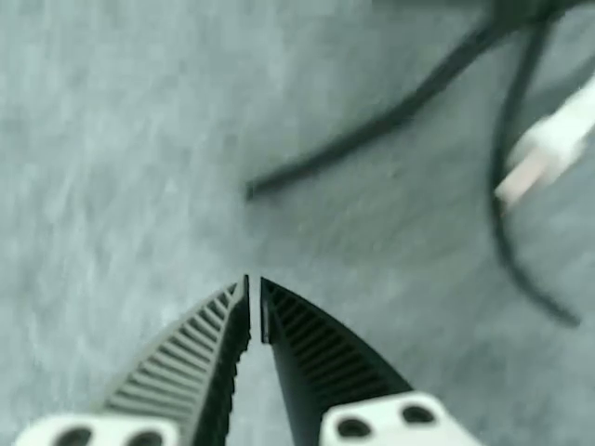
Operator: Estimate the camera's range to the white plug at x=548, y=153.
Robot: 119 millimeters
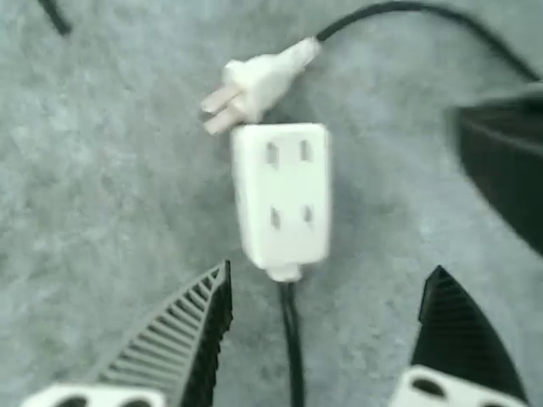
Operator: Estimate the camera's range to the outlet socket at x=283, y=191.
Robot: 127 millimeters
